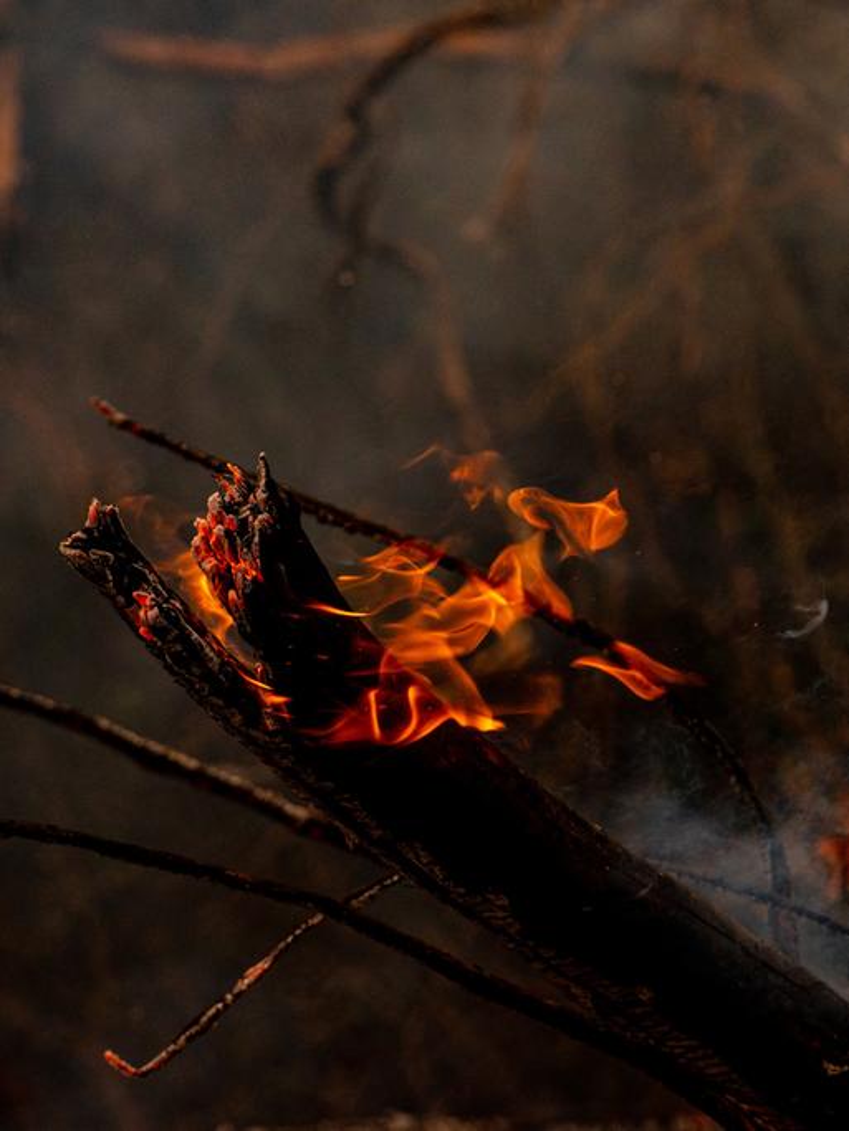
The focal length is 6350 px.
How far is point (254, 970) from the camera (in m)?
3.467
